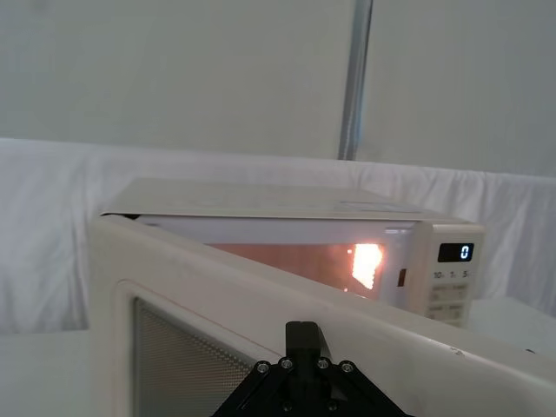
* **the surface at (282,45) vs the surface at (84,227) nearer:** The surface at (84,227).
* **distance camera to the surface at (412,97):** 100.6 centimeters.
* **the surface at (137,359) depth value:** 27.1 centimeters.
* **range to the surface at (470,153):** 110.1 centimeters.
* **est. distance the surface at (199,143) to the surface at (84,227):** 36.4 centimeters.
* **estimated depth of the surface at (217,168):** 64.7 centimeters.
* **the surface at (470,153) / the surface at (217,168) distance:** 86.5 centimeters.
